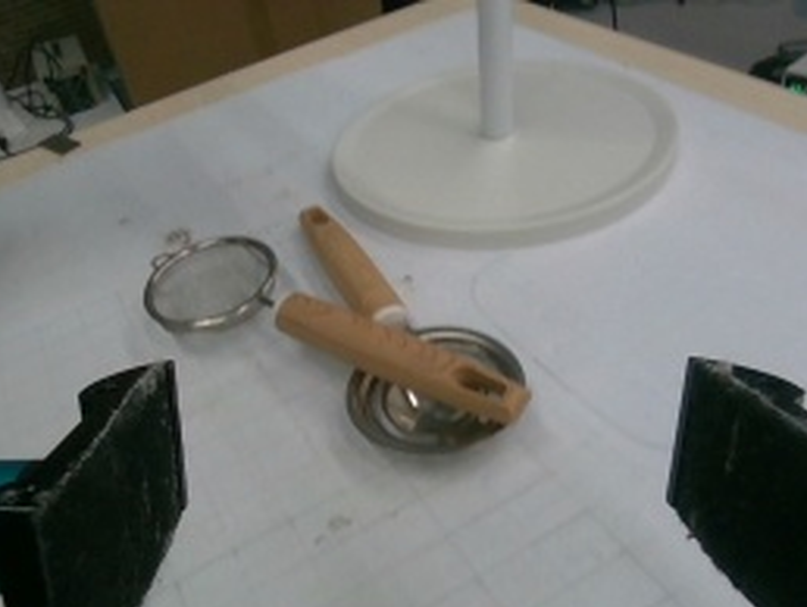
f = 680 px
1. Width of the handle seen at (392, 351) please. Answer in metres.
Something like 0.020 m.
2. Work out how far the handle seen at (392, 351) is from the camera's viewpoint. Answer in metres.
Looks like 0.276 m.
